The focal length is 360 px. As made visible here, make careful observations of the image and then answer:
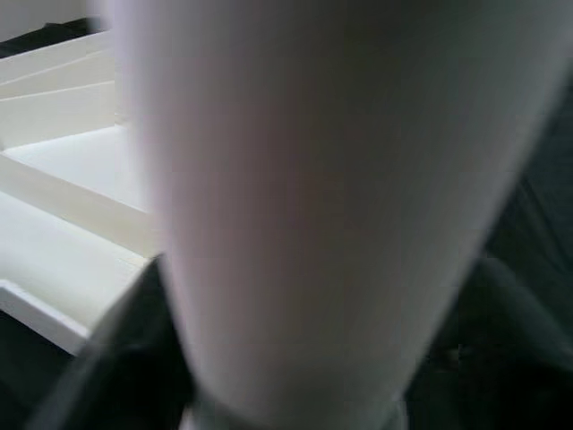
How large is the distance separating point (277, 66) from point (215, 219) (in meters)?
0.026

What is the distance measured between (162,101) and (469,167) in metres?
0.050

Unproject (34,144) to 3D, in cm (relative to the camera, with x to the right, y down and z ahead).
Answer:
(-18.0, -4.6, 26.1)

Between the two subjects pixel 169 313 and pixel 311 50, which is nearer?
pixel 311 50

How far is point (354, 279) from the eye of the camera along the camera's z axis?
0.056 m

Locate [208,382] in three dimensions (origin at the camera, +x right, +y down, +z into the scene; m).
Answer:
(-0.014, 0.031, 0.064)

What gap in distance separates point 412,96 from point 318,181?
0.016 metres

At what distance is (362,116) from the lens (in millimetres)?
45

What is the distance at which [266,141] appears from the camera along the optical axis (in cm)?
5.0

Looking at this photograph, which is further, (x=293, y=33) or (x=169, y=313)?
(x=169, y=313)

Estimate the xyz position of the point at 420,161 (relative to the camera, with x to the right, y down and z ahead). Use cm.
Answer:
(1.8, -0.6, 4.8)

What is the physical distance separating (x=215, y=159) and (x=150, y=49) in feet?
0.064

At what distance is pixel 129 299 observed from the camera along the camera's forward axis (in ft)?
0.213

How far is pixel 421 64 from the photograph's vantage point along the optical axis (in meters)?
0.043

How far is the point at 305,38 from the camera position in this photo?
0.043m

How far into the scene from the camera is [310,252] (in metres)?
0.055

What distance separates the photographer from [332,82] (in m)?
0.044

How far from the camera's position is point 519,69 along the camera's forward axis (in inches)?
2.40

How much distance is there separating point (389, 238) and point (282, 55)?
29mm
